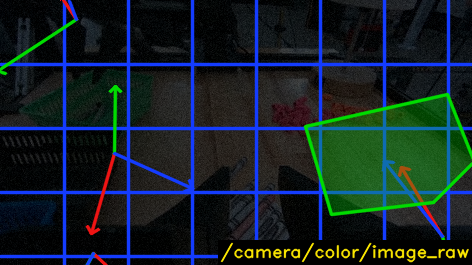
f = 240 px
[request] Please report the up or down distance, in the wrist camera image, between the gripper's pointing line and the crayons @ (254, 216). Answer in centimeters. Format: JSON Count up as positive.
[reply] {"up_cm": -11.4}
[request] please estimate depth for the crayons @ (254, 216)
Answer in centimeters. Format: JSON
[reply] {"estimate_cm": 25.1}
